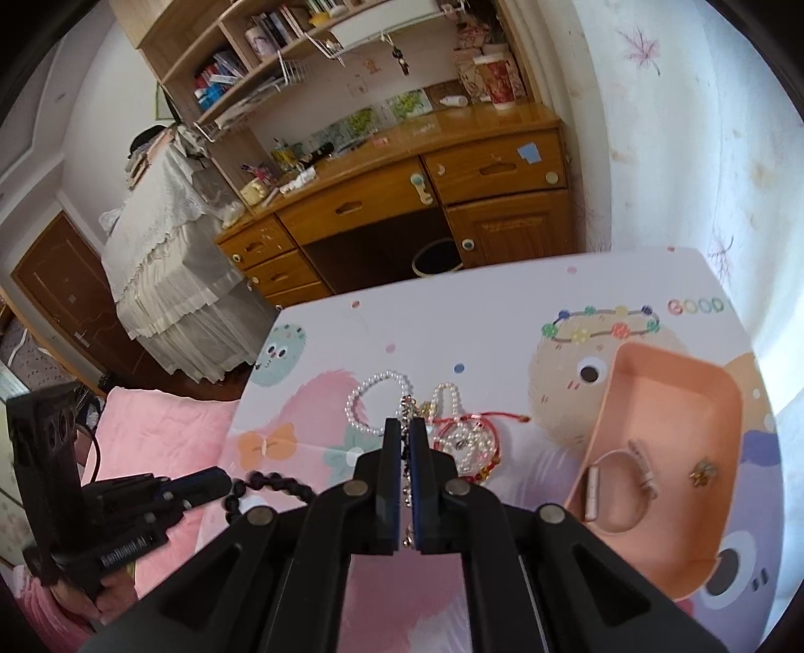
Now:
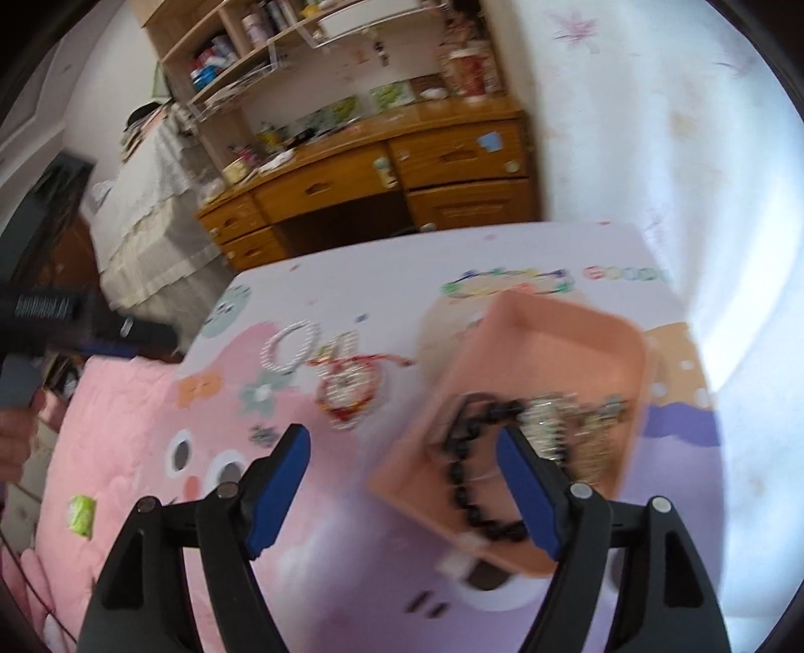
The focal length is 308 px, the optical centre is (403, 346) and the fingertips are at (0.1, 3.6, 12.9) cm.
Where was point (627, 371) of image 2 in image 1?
[725, 417]
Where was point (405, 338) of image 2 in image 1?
[515, 391]
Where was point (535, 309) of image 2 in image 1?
[652, 361]
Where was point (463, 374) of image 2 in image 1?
[602, 436]
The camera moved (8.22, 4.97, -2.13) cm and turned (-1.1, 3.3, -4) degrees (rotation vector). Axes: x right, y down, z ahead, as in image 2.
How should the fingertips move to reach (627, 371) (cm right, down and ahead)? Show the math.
In image 1: (725, 417)
Lens distortion: too large to triangulate
Depth ≈ 18.5 cm
Right of the camera ≈ 16.7 cm
Down from the camera ≈ 1.9 cm
From the fingertips = (right, down, depth) - fingertips = (16.7, 1.9, 18.5) - (0.1, 3.6, 12.9) = (16.6, -1.7, 5.6) cm
Between the fingers? no
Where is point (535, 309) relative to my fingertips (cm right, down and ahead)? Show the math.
In image 1: (652, 361)
Lens distortion: too large to triangulate
Depth ≈ 22.6 cm
Right of the camera ≈ 10.4 cm
Down from the camera ≈ -2.9 cm
From the fingertips = (right, down, depth) - fingertips = (10.4, -2.9, 22.6) - (0.1, 3.6, 12.9) = (10.3, -6.5, 9.7) cm
Between the fingers? no
